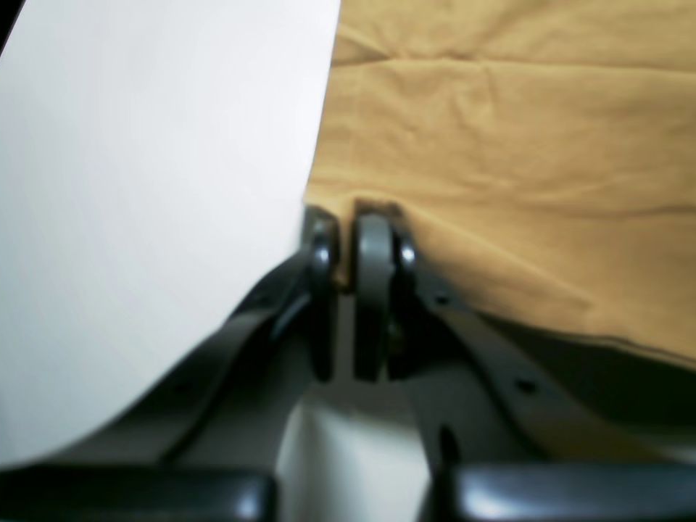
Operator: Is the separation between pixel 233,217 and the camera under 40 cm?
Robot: Yes
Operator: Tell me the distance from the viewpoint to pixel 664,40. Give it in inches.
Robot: Roughly 8.4 in
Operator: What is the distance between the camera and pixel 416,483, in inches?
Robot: Roughly 6.9 in
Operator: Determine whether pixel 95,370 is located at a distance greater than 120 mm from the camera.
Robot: Yes
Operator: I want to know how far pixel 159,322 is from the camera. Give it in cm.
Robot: Roughly 20.7 cm
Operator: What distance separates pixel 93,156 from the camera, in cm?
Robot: Roughly 23.7 cm
